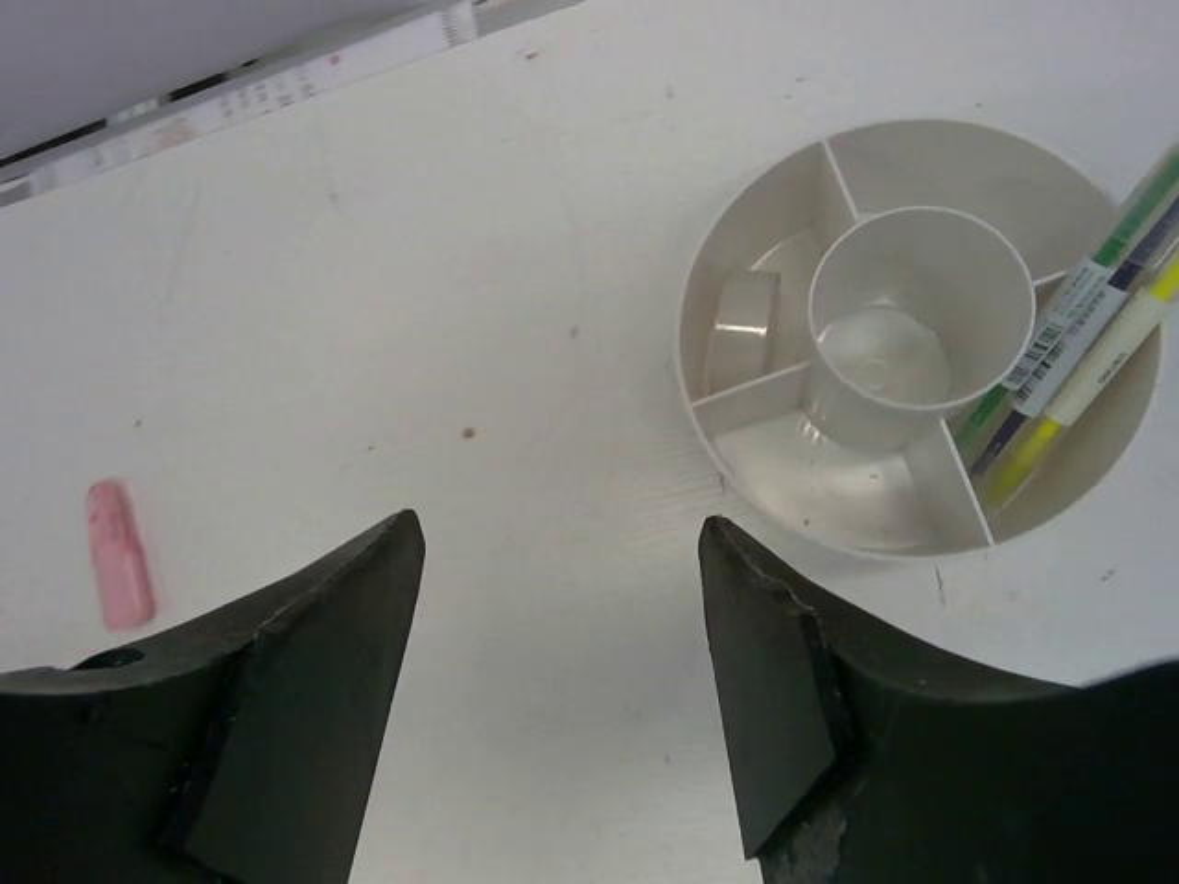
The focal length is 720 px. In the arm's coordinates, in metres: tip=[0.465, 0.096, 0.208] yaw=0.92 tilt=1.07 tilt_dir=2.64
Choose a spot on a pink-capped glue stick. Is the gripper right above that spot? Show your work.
Pink-capped glue stick: at (116, 551)
Spot straight below the gripper: (683, 554)
Error right in the image: about -0.312 m
Error up in the image: about -0.001 m
Image right, in the arm's axes = (cos(yaw), sin(yaw)) = (cos(0.92), sin(0.92)) = (0.606, 0.796)
Image up, in the arm's axes = (-sin(yaw), cos(yaw)) = (-0.796, 0.606)
Move = error right * image right + error up * image up = -0.312 * (0.606, 0.796) + (-0.001) * (-0.796, 0.606) = (-0.188, -0.249) m
Goal = tip + move = (0.465, 0.096) + (-0.188, -0.249) = (0.277, -0.153) m
Distance to move = sqrt((-0.188)^2 + (-0.249)^2) = 0.312 m
Lined up (within 0.02 m)? 0.312 >= 0.02, so no
